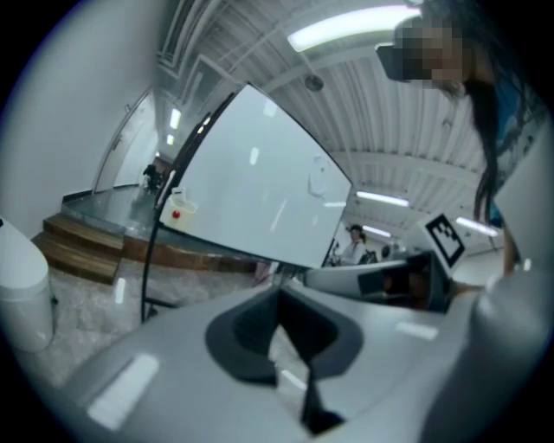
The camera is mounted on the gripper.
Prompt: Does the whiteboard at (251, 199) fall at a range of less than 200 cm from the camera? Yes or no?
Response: Yes

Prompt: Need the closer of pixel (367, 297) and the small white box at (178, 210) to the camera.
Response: Pixel (367, 297)

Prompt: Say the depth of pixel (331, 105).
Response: About 148.6 cm

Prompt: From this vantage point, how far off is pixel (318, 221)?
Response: About 105.2 cm

